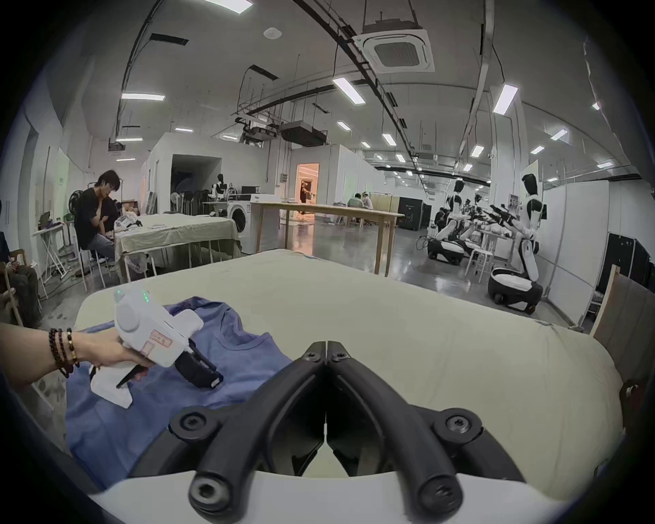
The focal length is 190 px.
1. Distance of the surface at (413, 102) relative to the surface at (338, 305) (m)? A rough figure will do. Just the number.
8.1
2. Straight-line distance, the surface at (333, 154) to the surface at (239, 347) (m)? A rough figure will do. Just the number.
7.4
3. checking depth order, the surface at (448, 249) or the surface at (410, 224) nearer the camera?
surface at (448, 249)
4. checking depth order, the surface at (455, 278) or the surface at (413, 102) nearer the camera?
surface at (455, 278)
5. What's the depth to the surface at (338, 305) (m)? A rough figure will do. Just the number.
0.6
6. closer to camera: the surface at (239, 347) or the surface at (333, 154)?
surface at (239, 347)
